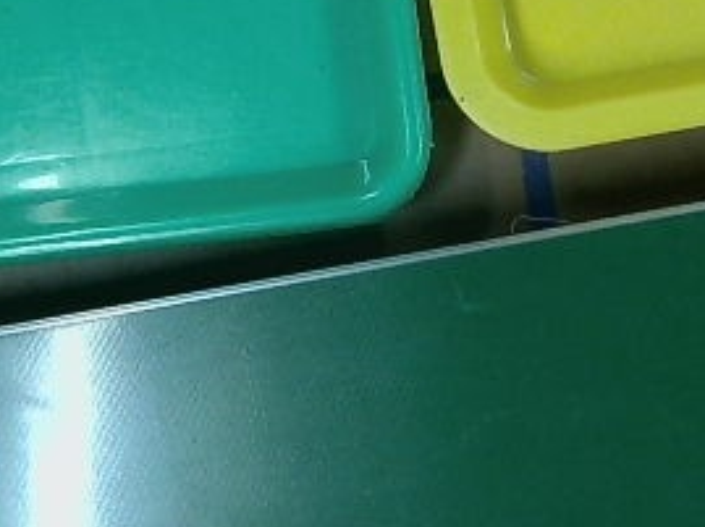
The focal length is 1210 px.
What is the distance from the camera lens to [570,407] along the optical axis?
37.5cm

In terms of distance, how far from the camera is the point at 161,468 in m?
0.397

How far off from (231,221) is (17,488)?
106 millimetres

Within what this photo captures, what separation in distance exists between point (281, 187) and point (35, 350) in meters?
0.097

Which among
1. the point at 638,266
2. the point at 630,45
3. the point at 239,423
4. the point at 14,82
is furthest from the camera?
the point at 14,82

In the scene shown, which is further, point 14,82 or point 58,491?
point 14,82

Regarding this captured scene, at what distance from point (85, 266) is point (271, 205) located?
79 millimetres

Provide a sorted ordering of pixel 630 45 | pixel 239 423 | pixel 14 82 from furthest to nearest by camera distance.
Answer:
pixel 14 82
pixel 630 45
pixel 239 423

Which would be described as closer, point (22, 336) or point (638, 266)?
point (638, 266)

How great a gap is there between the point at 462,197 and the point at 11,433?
0.167 m

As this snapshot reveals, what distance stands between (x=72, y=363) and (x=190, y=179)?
0.084 meters

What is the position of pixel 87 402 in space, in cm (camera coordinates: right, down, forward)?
(-8.1, 4.2, 39.8)

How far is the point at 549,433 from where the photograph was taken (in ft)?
1.238

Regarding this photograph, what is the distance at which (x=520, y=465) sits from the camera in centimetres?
38.0

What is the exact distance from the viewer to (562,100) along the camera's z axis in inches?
16.06

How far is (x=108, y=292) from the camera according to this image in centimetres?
46.2

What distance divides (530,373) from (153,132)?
16.7cm

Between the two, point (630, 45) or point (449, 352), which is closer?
point (449, 352)

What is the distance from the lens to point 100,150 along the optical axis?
453mm

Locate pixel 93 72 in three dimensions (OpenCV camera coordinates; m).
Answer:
(-0.093, -0.070, 0.449)

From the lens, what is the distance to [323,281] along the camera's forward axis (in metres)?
0.382

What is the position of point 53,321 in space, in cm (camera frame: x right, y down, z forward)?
(-9.2, 1.7, 40.0)

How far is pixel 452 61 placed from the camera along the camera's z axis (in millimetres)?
403
